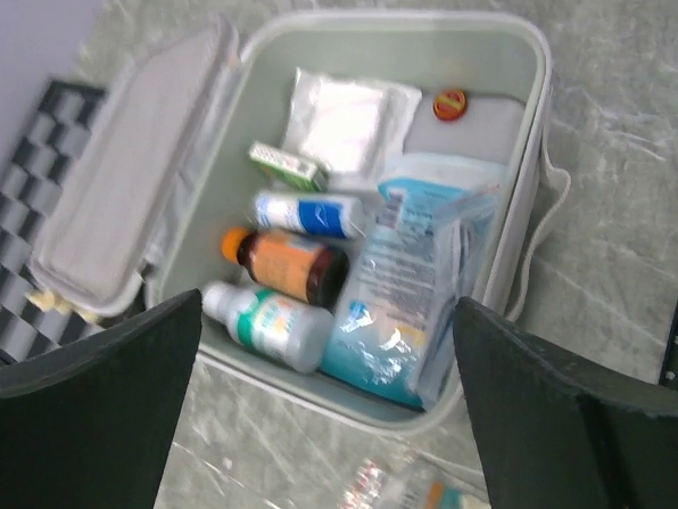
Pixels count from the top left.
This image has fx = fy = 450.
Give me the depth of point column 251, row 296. Roughly 32.4 cm.
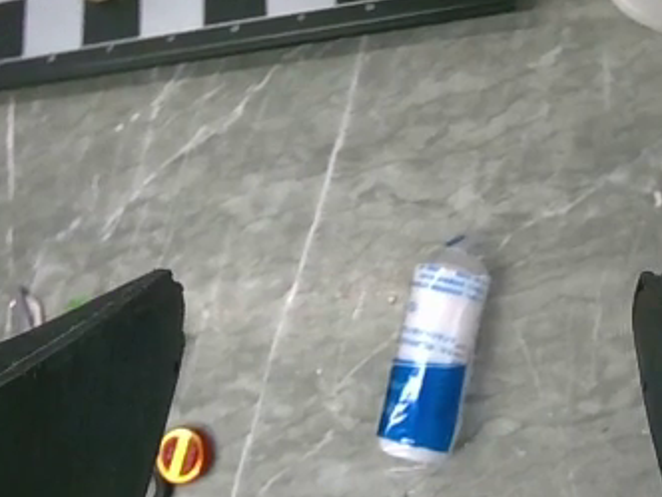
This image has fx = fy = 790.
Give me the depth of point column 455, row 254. Roughly 34.8 cm.
